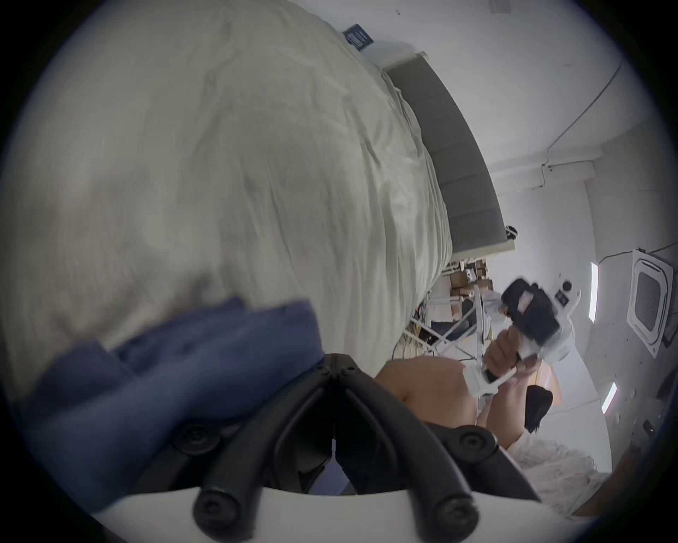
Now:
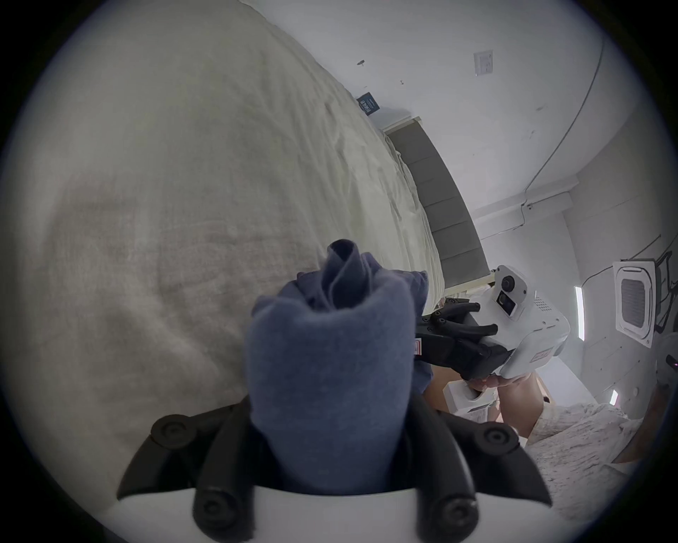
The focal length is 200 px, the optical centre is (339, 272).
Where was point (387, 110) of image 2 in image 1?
[383, 43]
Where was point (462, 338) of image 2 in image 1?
moved
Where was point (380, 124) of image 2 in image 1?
[376, 59]
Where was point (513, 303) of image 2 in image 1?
moved
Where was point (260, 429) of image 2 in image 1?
on the gripper
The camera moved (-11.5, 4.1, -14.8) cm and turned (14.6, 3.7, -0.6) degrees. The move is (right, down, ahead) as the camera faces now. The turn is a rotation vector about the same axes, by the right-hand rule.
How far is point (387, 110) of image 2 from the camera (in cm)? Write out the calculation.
Match in image 1: (383, 43)
Lens distortion: too large to triangulate
Depth ≈ 103.3 cm
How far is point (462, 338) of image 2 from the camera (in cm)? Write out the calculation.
Match in image 1: it moved, so can't triangulate
Depth ≈ 13.7 cm
